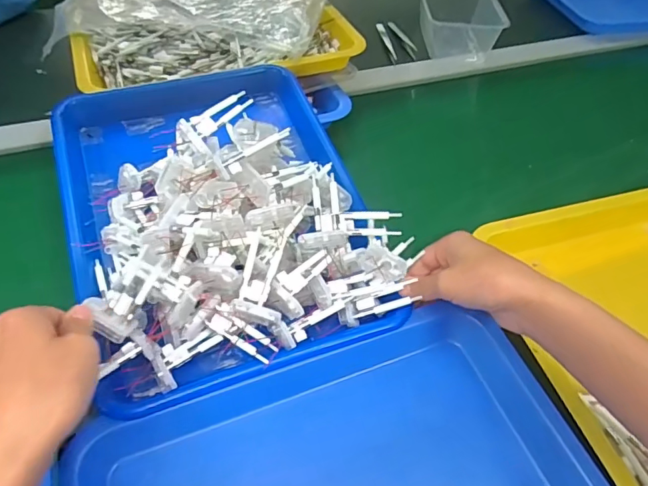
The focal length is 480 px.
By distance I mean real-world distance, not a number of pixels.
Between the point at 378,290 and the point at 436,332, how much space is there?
2.73 inches

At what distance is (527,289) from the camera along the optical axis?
30.7cm

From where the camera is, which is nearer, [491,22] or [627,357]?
[627,357]

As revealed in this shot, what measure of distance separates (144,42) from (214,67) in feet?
0.278

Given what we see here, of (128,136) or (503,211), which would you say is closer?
(128,136)

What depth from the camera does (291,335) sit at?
0.356m

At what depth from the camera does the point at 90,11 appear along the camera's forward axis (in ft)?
1.902

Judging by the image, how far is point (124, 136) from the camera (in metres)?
0.495

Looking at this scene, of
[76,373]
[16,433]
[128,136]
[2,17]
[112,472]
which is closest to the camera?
[16,433]

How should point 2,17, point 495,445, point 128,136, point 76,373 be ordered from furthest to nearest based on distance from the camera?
point 2,17, point 128,136, point 495,445, point 76,373

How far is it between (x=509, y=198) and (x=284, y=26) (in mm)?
876

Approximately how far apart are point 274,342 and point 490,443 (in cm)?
18.2

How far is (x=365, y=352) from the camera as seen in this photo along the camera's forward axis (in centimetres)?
40.4

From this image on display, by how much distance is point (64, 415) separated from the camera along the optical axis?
23.7 centimetres

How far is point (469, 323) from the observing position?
398mm

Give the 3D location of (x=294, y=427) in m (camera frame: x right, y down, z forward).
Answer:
(-0.023, 0.148, 0.387)

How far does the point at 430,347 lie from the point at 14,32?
0.729 m

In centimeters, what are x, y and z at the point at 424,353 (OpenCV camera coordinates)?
(8.5, 9.3, 40.9)

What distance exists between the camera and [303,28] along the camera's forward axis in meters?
0.582

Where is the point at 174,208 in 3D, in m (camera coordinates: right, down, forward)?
(-0.117, -0.027, 0.378)

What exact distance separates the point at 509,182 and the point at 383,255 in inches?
37.66

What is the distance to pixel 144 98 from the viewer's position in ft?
1.687

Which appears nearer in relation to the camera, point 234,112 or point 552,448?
point 552,448
